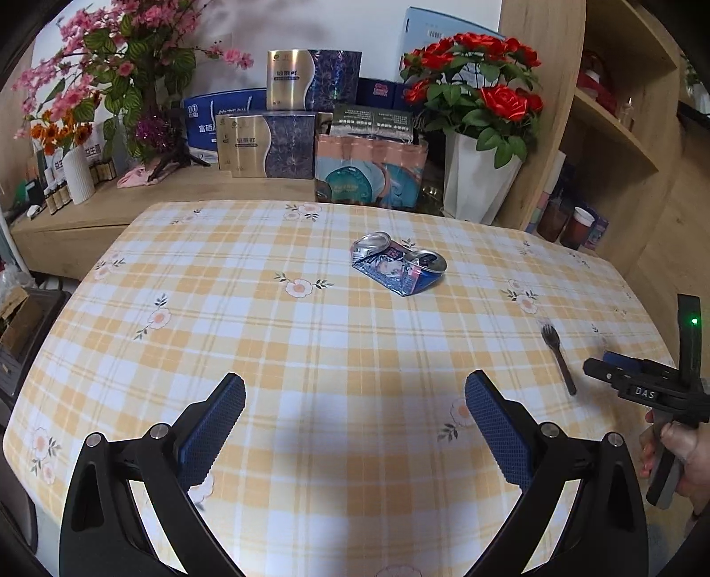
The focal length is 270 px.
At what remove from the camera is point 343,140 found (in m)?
0.41

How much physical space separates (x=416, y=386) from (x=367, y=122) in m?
0.54

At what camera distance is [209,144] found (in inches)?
24.44

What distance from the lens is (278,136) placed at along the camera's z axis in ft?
1.74

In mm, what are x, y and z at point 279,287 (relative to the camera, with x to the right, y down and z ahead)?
(-84, -9, 304)

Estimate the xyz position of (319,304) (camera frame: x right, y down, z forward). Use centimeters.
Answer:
(-3.6, 1.0, 29.2)

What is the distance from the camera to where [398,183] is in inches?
17.93

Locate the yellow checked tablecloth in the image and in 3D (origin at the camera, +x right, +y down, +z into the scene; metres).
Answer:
[266, 337], at (-0.083, 0.041, 0.253)

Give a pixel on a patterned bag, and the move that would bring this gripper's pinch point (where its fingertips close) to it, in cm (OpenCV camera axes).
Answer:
[371, 171], offset (3.2, -25.1, 31.4)

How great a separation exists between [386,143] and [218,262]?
32.5 centimetres

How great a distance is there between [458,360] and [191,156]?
34.20 inches

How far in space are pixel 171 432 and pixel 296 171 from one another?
63.2 centimetres

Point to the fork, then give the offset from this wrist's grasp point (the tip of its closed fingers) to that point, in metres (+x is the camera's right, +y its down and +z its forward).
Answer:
[559, 358], offset (0.262, 0.046, 0.136)

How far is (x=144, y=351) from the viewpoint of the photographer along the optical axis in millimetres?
216

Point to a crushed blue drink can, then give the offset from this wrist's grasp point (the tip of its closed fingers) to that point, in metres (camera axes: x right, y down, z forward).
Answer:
(398,266), offset (0.057, -0.070, 0.205)

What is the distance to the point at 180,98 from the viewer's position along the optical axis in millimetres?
543

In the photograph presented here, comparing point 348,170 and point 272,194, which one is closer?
point 348,170

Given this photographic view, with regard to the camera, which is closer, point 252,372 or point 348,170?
point 252,372

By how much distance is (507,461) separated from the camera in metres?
0.07

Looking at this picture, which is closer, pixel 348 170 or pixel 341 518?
pixel 341 518

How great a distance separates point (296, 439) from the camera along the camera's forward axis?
0.618 feet

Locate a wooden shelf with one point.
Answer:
(621, 133)
